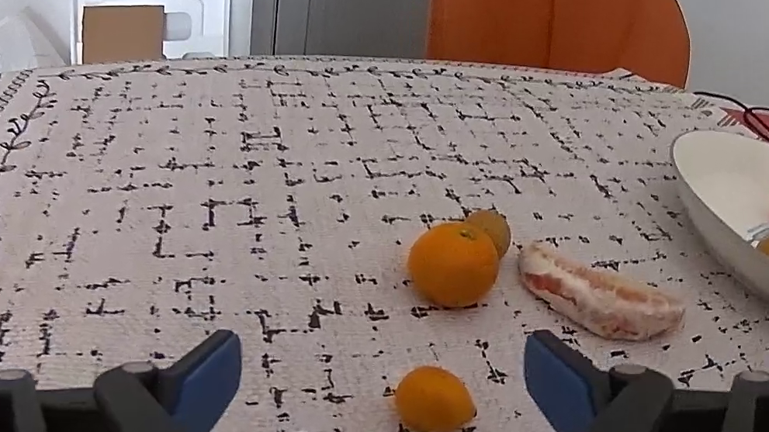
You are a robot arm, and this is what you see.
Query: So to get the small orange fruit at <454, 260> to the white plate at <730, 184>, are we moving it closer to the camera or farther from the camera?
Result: farther
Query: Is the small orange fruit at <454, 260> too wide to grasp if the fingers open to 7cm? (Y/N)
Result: N
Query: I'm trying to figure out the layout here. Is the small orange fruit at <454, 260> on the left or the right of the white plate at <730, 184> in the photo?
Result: left
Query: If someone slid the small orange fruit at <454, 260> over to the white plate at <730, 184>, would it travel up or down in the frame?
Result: up
